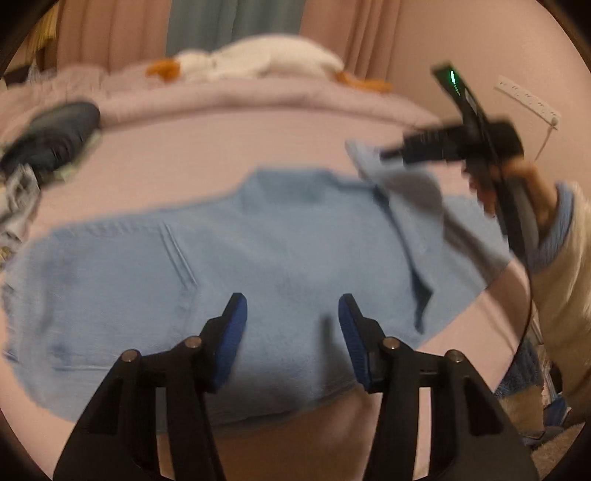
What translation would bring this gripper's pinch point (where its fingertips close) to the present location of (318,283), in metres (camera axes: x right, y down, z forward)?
(0.016, -0.004, 0.034)

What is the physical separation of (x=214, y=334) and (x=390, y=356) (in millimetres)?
67

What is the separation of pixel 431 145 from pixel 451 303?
143 mm

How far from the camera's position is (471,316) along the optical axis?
0.158 m

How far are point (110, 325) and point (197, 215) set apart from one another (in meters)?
0.119

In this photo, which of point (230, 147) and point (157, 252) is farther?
point (230, 147)

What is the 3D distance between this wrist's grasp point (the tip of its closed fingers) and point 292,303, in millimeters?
21

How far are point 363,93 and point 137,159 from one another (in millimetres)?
682

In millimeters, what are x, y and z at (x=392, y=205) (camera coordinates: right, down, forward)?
(110, -41, 243)

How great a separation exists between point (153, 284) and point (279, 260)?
0.097 metres

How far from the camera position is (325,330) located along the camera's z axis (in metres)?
0.140

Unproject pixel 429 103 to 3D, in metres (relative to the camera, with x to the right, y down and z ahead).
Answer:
(0.836, -0.869, 1.059)

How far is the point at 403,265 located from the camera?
189 mm

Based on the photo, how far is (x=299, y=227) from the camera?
0.200 m

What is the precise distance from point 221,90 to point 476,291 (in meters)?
0.591

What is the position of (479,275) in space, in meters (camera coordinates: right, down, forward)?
(0.208, 0.039, 0.195)

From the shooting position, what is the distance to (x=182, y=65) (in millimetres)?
483

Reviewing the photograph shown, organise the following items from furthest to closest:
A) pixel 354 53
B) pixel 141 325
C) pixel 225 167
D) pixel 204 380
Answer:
pixel 354 53, pixel 225 167, pixel 141 325, pixel 204 380

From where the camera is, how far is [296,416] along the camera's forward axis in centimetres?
9.8

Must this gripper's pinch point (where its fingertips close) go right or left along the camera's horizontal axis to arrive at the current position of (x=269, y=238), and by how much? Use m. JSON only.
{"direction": "left", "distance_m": 0.022}

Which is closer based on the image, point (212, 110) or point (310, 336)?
point (310, 336)

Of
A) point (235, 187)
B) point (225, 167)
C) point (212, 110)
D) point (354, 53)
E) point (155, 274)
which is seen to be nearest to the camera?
point (155, 274)

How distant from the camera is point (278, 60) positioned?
0.542 m

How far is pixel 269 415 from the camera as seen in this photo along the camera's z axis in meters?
0.097

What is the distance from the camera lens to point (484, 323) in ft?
0.500

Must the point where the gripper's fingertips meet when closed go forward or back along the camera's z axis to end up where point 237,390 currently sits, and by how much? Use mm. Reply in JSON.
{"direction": "back", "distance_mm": 27}

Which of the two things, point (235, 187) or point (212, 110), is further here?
point (212, 110)
